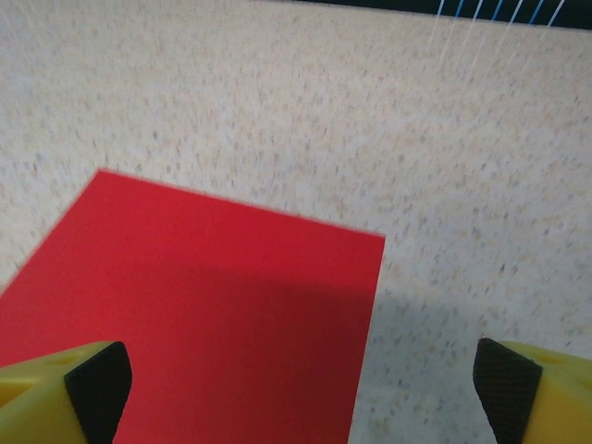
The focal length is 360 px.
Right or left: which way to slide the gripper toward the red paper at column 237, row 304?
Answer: left
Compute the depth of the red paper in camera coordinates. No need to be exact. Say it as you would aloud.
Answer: seven inches
